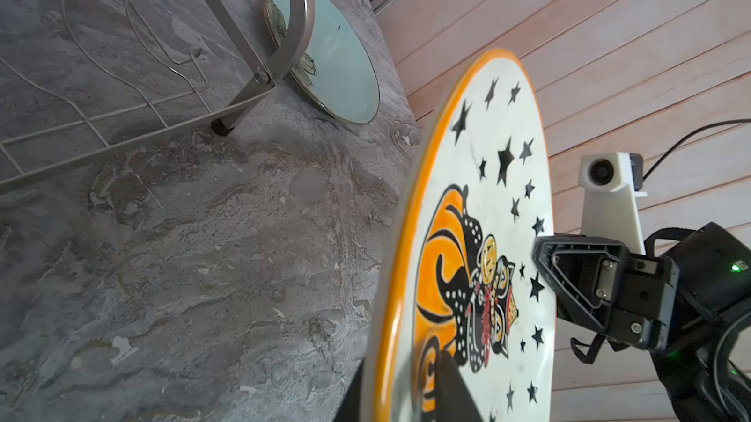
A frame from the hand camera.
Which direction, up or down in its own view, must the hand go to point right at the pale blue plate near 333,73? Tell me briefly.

Up, in the camera frame.

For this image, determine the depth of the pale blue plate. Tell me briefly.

About 44.0 centimetres from the camera.

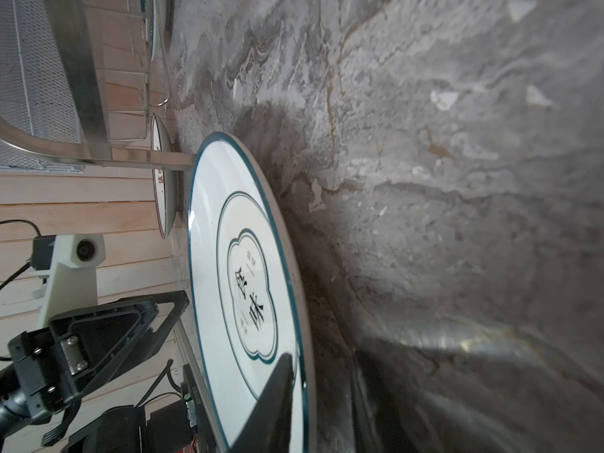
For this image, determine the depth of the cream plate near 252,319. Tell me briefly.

About 16.5 centimetres from the camera.

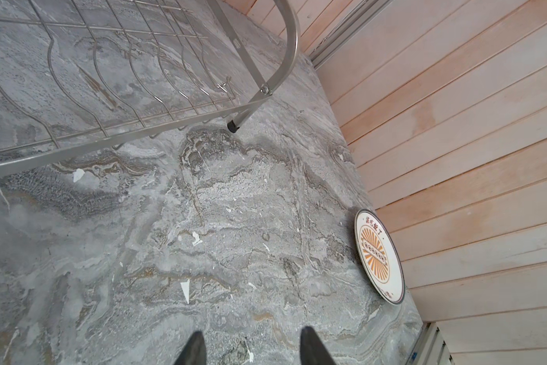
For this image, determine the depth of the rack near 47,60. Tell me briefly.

About 23.7 centimetres from the camera.

